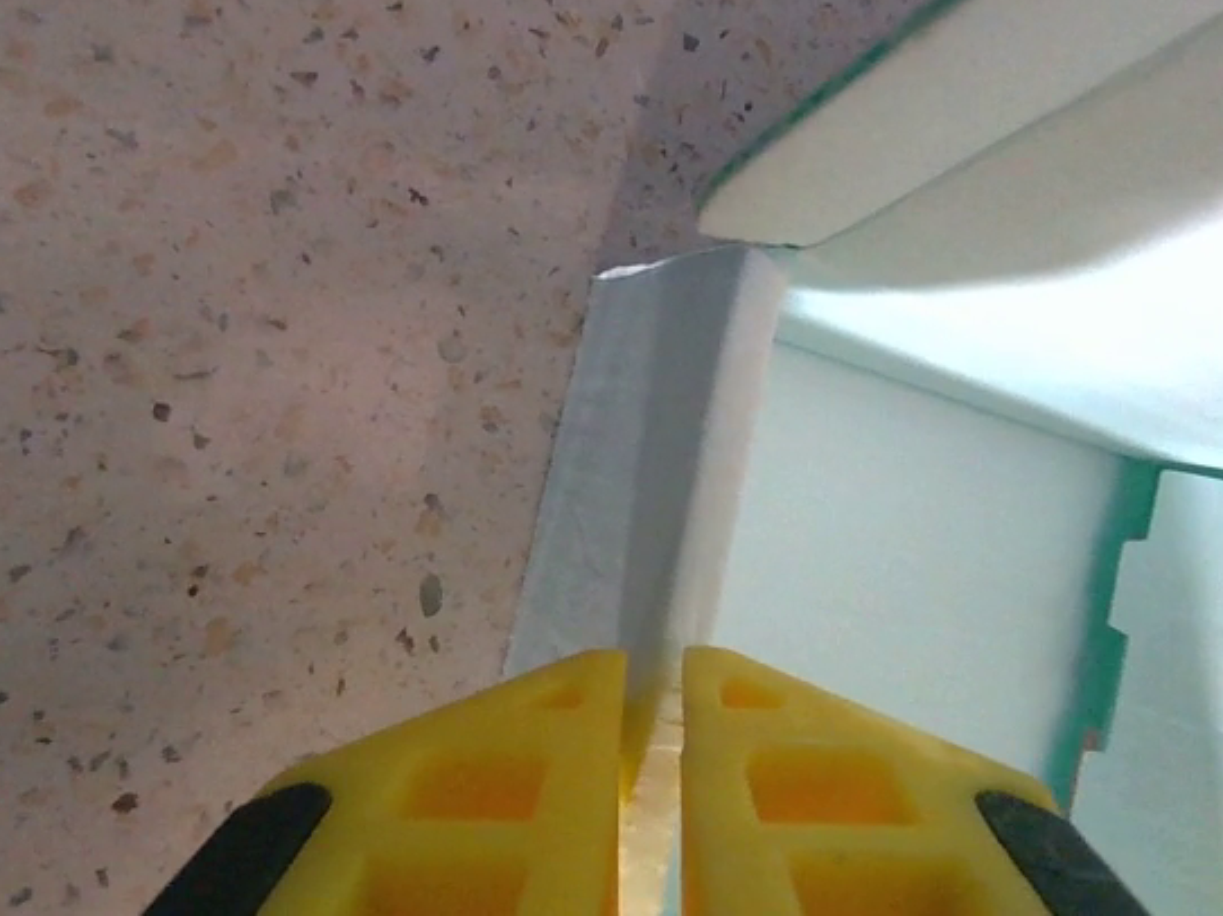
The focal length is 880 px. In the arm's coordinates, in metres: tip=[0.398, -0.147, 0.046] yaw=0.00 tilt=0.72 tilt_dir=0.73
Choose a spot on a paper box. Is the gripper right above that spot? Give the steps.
Paper box: pixel (993, 459)
Going straight down, the gripper lands at: (532, 626)
Gap right in the picture ~ 0.107 m
Gap up in the picture ~ 0.016 m
Picture right, in the arm's axes = (cos(yaw), sin(yaw)) = (cos(0.00), sin(0.00)) = (1.000, 0.000)
Picture up, in the arm's axes = (-sin(yaw), cos(yaw)) = (0.000, 1.000)
Move = gap right * picture right + gap up * picture up = 0.107 * (1.000, 0.000) + 0.016 * (0.000, 1.000) = (0.107, 0.016) m
Goal = tip + move = (0.398, -0.147) + (0.107, 0.016) = (0.505, -0.131) m
Distance to move = sqrt(0.107**2 + 0.016**2) = 0.108 m
Lined up (within 0.02 m)? 0.108 >= 0.02, so no
